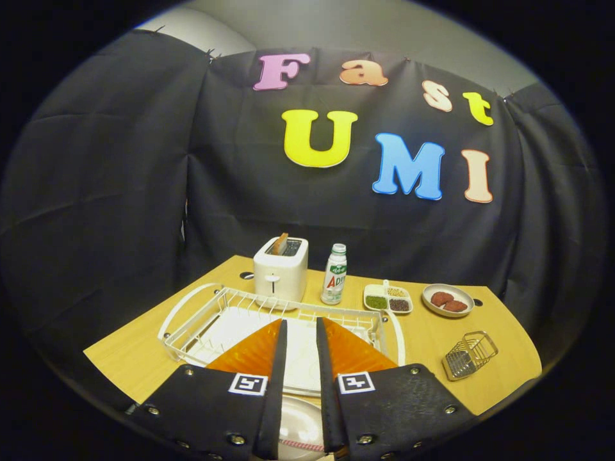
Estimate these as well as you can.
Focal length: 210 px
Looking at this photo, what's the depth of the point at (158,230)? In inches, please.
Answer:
The depth is 28.8 inches.
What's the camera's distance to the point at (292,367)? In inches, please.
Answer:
Looks like 12.0 inches.
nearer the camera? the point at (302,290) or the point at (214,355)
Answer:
It looks like the point at (214,355) is nearer.
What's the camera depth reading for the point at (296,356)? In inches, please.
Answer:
The camera is 13.2 inches from the point at (296,356).
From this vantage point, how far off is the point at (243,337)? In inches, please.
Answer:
Maybe 14.9 inches.
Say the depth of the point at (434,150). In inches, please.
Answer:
About 29.8 inches.
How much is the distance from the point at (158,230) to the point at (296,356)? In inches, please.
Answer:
Looks like 30.8 inches.
